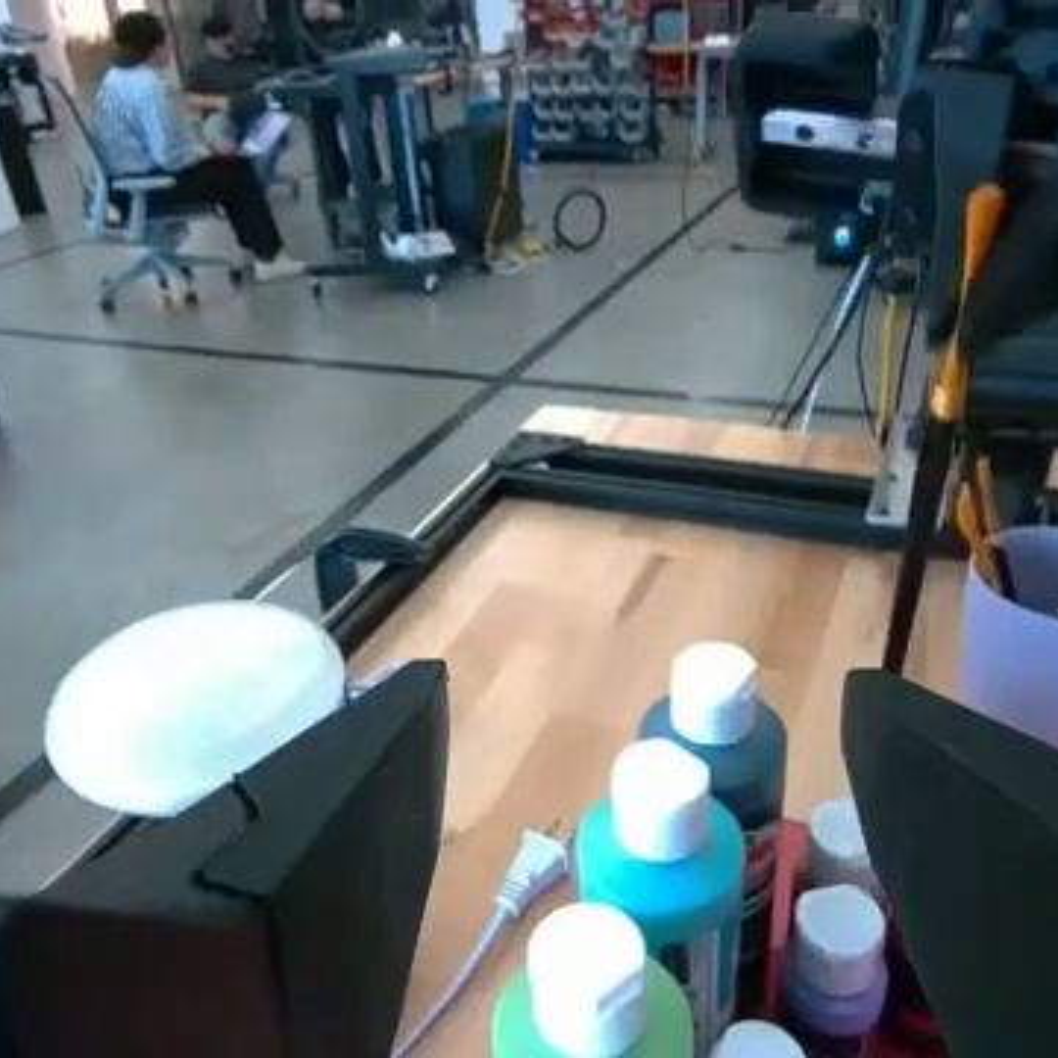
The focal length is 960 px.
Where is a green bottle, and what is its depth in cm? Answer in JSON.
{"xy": [595, 1003], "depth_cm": 20.7}
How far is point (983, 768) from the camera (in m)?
0.078
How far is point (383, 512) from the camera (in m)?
2.581
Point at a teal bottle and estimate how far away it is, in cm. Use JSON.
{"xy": [659, 839], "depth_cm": 25.8}
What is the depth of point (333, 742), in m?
0.084
